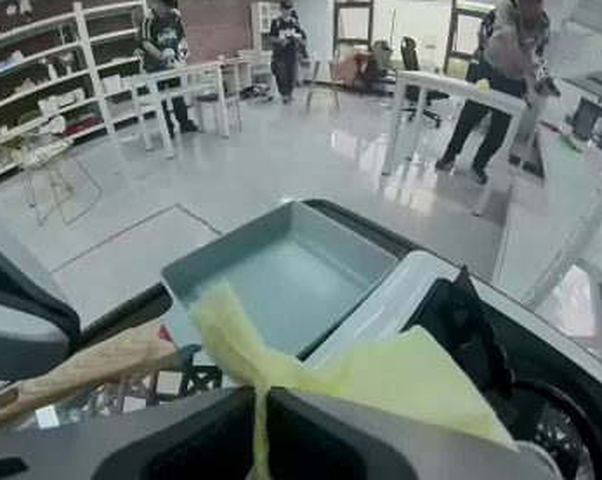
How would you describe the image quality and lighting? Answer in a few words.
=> Brightly lit but somewhat blurry
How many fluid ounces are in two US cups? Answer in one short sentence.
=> There are 16 US fluid ounces in two US cups.
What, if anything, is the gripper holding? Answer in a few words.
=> A thin, yellow cloth-like piece
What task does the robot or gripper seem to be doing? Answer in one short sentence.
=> It seems to be moving a yellow cloth near a gray tray.
Check whether the distance from the camera to the wooden handle near column 71, row 369 is below 0.29 meters.
=> yes
